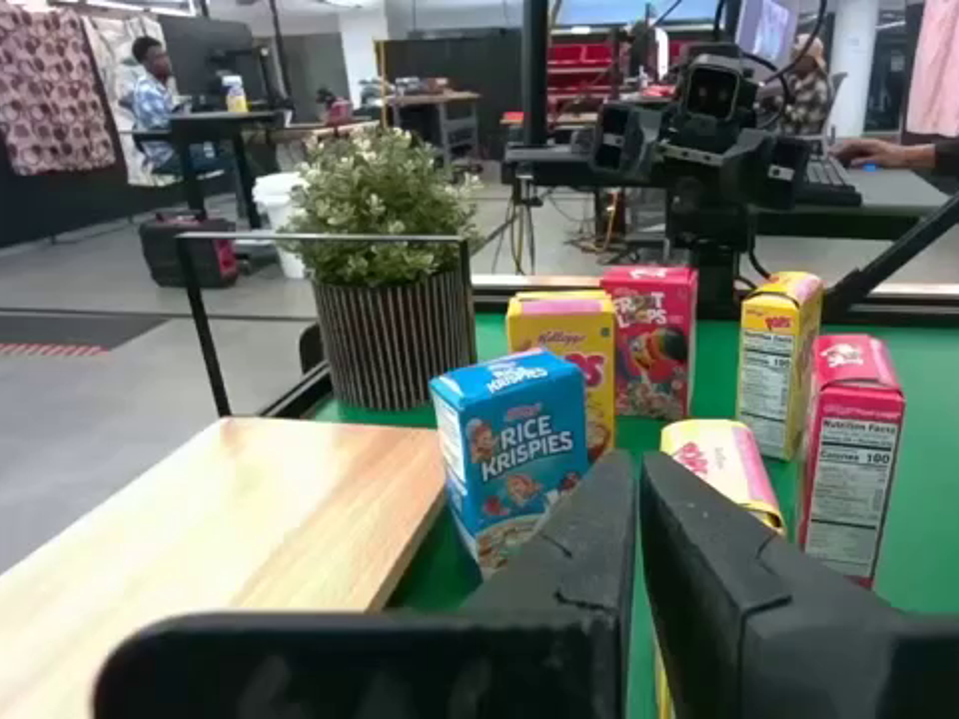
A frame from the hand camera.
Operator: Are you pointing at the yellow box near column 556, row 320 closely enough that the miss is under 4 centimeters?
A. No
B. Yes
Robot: A. No
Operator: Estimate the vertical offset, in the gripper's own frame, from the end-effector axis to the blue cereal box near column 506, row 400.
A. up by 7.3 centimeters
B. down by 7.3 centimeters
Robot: B. down by 7.3 centimeters
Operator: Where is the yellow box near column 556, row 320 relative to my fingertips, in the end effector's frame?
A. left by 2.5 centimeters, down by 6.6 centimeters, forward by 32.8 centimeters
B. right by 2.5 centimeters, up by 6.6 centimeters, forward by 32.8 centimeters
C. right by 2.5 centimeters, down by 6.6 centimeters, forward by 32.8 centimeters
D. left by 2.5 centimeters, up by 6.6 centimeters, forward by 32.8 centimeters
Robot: A. left by 2.5 centimeters, down by 6.6 centimeters, forward by 32.8 centimeters
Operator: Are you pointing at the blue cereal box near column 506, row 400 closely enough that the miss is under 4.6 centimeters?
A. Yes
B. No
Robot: B. No
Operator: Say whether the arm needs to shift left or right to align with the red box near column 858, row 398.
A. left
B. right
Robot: B. right
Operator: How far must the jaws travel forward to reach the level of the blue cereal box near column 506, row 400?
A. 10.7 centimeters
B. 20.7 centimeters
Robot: B. 20.7 centimeters
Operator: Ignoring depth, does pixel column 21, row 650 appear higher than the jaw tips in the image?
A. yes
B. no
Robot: B. no
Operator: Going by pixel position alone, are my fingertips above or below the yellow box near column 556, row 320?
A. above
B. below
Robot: B. below
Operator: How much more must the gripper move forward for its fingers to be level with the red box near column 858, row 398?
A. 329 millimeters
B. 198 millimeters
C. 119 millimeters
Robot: B. 198 millimeters
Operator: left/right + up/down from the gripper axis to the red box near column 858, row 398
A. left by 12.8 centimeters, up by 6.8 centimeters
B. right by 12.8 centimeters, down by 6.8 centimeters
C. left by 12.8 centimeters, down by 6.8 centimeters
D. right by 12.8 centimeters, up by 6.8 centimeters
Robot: B. right by 12.8 centimeters, down by 6.8 centimeters
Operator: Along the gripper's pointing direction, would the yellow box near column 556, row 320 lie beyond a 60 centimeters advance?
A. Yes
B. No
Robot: B. No
